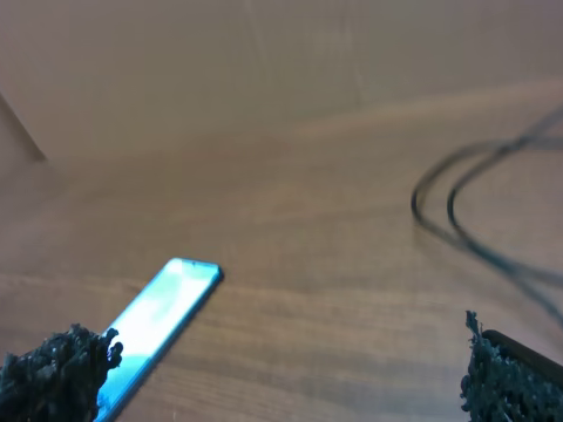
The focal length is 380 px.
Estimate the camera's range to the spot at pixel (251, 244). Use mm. ~399 millimeters
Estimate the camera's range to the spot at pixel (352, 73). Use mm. ~570 millimeters
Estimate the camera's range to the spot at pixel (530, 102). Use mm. ~442 millimeters
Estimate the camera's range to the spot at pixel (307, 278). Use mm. ~332 millimeters
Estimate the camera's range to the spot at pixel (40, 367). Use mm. ~71 millimeters
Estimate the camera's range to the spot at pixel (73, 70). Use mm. ~767 millimeters
